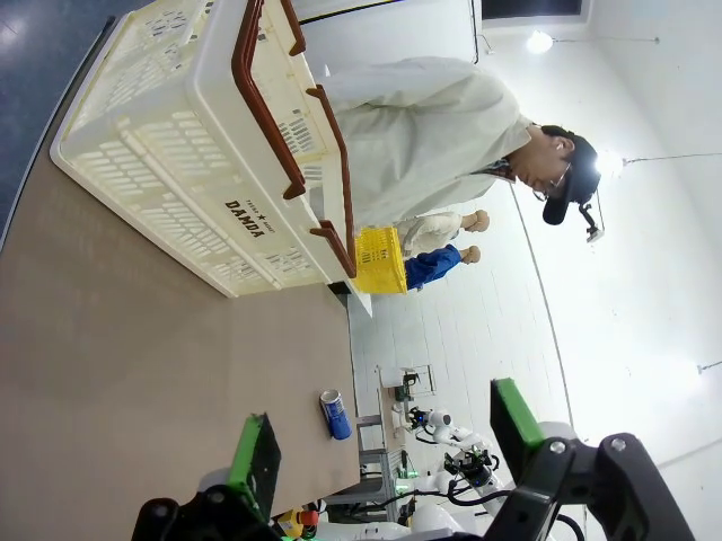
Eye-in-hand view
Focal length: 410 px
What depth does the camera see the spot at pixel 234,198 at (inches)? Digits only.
15.0
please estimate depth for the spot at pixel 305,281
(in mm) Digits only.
583
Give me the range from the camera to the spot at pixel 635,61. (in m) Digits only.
4.562
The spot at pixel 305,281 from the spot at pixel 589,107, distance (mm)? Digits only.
6195
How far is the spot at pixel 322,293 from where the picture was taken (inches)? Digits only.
45.1
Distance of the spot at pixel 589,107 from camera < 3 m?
no
